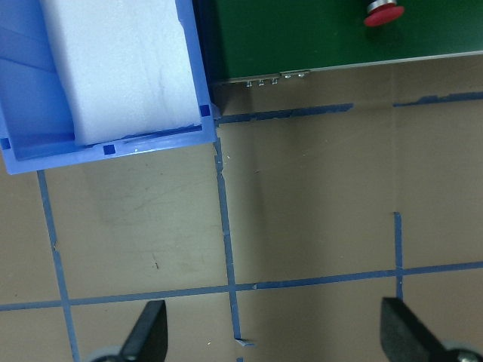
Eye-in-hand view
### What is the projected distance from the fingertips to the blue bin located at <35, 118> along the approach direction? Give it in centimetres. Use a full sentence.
Depth-wise, along the approach, the blue bin located at <35, 118> lies in front of the fingers by 22.1cm.

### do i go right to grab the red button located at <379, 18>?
Yes

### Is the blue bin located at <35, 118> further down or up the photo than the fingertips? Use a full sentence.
In the photo, the blue bin located at <35, 118> appears further up.

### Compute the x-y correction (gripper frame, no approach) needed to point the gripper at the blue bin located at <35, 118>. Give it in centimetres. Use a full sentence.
Aligning the claw with the blue bin located at <35, 118> in the gripper frame takes 23.4cm left and 10.0cm up.

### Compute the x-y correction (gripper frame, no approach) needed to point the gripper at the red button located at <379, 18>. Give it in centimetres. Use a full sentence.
The alignment correction needed for the red button located at <379, 18> in gripper coordinates is 12.4cm right and 20.1cm up.

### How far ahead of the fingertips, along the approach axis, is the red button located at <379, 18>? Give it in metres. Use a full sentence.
Moving straight along its axis, the tool tip reaches the level of the red button located at <379, 18> after 0.219m.

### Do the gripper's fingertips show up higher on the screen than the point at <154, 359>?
Yes.

